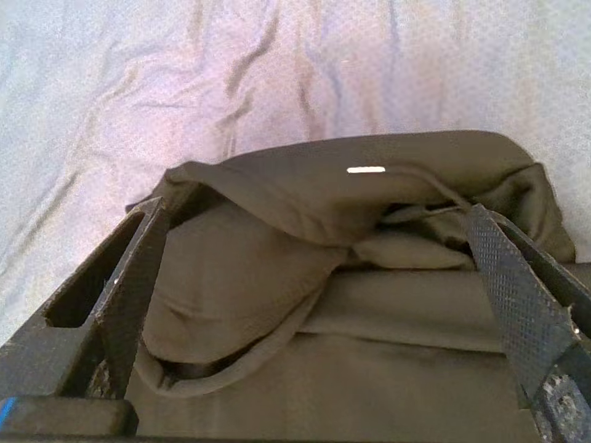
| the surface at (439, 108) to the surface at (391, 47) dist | 8 centimeters |
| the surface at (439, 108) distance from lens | 35 centimeters |
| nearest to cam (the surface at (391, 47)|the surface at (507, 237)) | the surface at (507, 237) |
